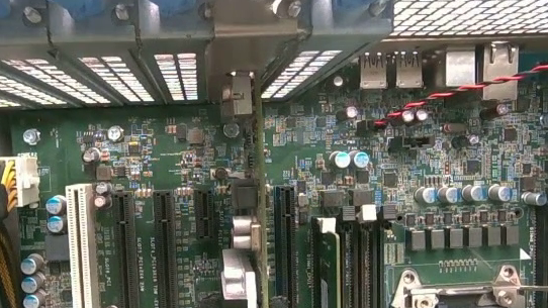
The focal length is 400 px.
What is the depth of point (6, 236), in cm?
18.6
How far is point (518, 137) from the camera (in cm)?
21.2
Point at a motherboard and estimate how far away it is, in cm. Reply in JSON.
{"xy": [402, 222], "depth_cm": 21.1}
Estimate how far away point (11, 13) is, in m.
0.09
